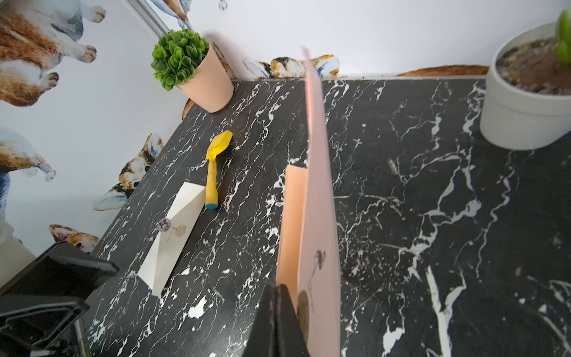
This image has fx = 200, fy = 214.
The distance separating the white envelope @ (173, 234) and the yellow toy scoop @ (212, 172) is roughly 0.140 m.
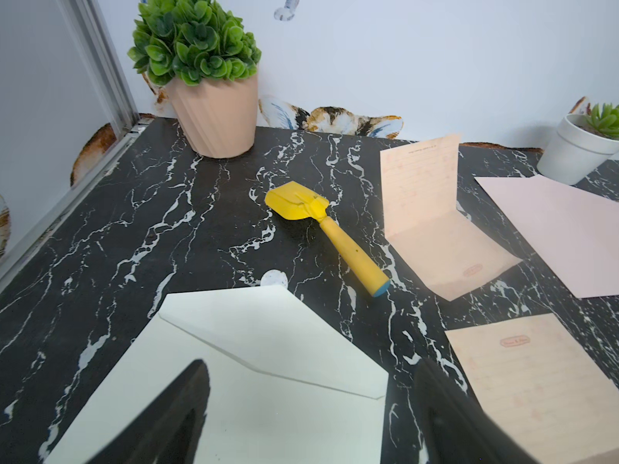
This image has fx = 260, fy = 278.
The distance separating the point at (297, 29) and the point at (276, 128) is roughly 0.153 m.
